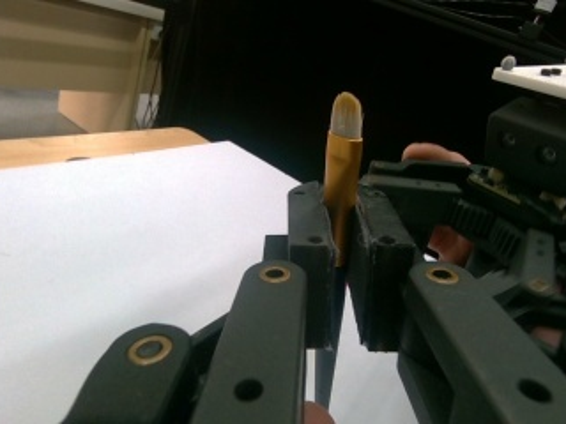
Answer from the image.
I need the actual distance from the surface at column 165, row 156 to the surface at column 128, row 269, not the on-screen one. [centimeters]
They're about 24.5 centimeters apart.
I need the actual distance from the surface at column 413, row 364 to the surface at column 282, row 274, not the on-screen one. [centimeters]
They're about 3.0 centimeters apart.
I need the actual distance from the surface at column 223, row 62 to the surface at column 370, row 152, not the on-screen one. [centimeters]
They're about 64.1 centimeters apart.
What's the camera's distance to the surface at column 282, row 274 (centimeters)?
Looks like 7.4 centimeters.
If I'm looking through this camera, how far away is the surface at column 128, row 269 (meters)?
The camera is 0.322 meters from the surface at column 128, row 269.
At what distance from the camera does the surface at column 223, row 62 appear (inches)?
Estimated at 55.1 inches.
